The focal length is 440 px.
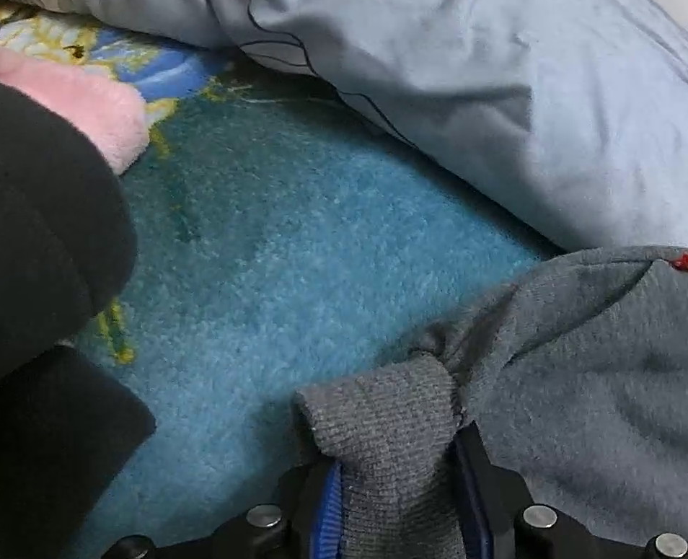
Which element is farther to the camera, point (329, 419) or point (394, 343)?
point (394, 343)

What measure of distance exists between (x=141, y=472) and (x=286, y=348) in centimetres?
6.2

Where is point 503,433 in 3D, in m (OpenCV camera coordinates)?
(0.053, 0.052, 0.137)

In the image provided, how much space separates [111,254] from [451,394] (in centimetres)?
9.3

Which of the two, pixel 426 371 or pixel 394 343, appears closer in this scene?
pixel 426 371

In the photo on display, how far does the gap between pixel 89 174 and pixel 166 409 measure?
7.7 centimetres

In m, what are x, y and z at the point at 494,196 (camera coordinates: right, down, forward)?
(0.067, -0.039, 0.191)

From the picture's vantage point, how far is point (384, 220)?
7.22 inches

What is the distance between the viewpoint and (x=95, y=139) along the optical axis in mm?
143

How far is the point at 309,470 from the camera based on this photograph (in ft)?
0.31

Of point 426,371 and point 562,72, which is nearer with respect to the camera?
point 426,371

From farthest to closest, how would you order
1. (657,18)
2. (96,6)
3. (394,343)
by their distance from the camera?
(657,18) > (96,6) > (394,343)

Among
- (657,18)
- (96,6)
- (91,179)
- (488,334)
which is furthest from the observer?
(657,18)

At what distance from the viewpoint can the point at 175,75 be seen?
213 millimetres

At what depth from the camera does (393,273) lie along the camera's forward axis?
6.69 inches

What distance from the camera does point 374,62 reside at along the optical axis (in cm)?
17.2

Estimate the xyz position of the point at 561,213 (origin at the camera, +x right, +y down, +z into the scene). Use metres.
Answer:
(0.092, -0.030, 0.173)

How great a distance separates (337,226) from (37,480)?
0.14 m

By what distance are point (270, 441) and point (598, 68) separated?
223mm

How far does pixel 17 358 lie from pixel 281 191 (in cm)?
12.7

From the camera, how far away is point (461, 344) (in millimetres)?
134

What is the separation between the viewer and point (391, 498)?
3.96 inches

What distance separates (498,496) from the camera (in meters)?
0.08
